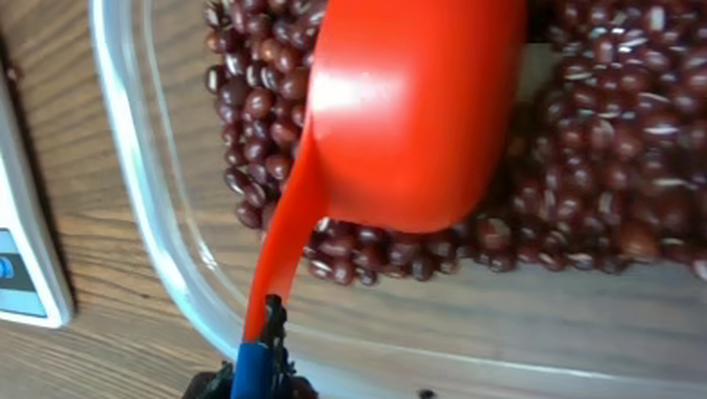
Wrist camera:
Which of the point at (201, 156) and the point at (130, 157) is at the greater distance from the camera?
The more distant is the point at (201, 156).
Give the 3D distance separating the point at (469, 150) and the point at (64, 150).
~235 mm
So how far is the point at (130, 157) from the point at (201, 156)?
Approximately 95 mm.
Report the depth value at the point at (449, 172).
I'd say 112 mm.
